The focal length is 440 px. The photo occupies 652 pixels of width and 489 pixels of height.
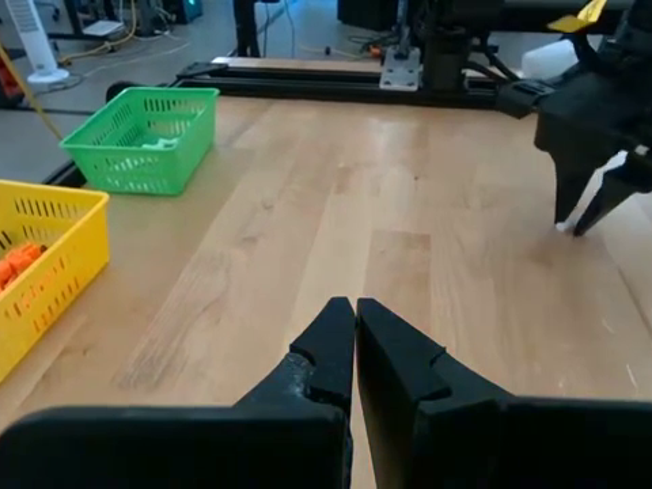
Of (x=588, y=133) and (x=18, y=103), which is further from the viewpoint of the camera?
(x=18, y=103)

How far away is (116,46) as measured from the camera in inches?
137.87

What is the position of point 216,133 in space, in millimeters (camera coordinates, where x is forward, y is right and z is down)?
(526, -132, -133)

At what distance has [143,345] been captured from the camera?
280mm

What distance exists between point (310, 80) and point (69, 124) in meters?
2.357

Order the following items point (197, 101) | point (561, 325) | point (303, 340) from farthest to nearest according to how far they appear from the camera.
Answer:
1. point (197, 101)
2. point (561, 325)
3. point (303, 340)

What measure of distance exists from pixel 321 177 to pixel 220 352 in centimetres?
22.5

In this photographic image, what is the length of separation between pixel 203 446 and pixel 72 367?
28.2 centimetres

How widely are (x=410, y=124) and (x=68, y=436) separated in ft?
1.802

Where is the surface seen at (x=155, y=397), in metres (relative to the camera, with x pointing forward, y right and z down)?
(0.251, -0.100, 0.089)

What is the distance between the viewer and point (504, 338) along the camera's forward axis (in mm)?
288

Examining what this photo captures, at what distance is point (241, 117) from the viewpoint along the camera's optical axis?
561 millimetres

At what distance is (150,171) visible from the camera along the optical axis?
0.397 m

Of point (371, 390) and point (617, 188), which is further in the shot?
point (617, 188)

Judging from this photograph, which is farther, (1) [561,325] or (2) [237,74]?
(2) [237,74]

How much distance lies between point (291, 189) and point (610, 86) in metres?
0.262

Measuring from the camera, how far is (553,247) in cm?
36.1

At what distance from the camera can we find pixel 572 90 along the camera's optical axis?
0.295 meters

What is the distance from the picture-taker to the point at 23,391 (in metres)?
0.252

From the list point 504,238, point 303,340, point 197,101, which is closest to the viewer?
point 303,340

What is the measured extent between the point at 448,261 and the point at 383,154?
180 millimetres

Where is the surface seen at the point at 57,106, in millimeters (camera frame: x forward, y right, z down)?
(2615, -1643, -845)

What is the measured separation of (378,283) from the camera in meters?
0.328
